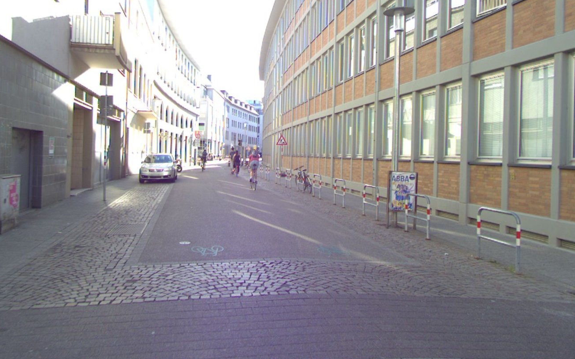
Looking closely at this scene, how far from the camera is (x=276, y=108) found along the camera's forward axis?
1596 inches

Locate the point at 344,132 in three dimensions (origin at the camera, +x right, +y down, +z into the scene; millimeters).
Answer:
(2436, -1998, 19526)

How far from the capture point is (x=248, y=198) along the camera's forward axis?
14.2 metres

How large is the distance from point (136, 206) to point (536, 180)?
9.38 meters

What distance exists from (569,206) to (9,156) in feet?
36.8

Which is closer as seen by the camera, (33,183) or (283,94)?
(33,183)

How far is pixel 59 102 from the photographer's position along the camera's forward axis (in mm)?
11669

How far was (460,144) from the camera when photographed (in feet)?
37.9

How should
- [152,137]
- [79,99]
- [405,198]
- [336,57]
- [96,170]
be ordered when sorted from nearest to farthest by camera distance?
[405,198] < [79,99] < [96,170] < [336,57] < [152,137]

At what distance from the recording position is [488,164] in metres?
10.4

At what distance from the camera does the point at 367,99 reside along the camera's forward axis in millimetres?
16912

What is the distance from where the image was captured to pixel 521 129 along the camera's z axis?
9.58 meters

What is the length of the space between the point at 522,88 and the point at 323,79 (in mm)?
14208

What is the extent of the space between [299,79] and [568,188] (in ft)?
72.9

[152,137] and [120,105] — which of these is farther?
[152,137]

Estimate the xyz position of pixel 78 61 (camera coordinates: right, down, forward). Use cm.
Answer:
(-663, -359, 1308)

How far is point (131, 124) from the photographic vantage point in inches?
1021

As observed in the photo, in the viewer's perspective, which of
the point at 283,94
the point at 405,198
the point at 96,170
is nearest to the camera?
the point at 405,198

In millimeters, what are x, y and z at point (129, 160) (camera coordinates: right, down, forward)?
(-9440, -1037, 25328)

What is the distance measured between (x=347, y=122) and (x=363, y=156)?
2724mm

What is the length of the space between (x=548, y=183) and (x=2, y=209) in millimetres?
10017

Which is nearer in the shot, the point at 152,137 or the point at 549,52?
the point at 549,52

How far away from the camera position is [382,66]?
1563cm
